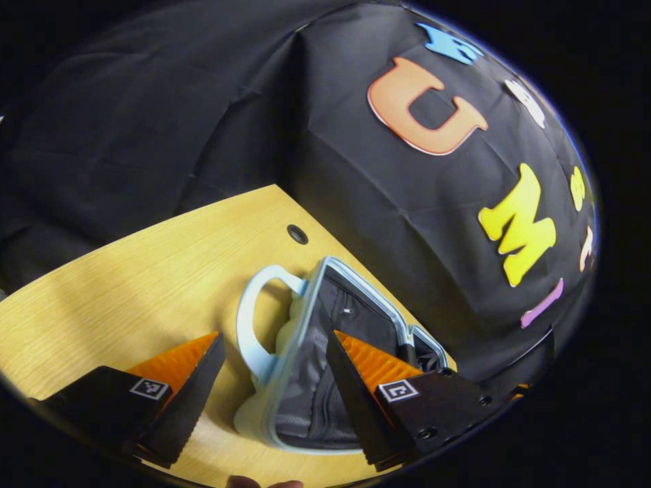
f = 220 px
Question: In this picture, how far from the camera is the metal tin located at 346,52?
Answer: Not visible.

Question: Depth to the spot at pixel 166,292, please.
Answer: Approximately 14 cm.

Question: how far away is the suitcase located at 312,379 from the camera in this shot
Answer: Approximately 16 cm.

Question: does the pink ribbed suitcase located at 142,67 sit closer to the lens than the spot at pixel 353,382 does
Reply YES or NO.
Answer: Not in the image.

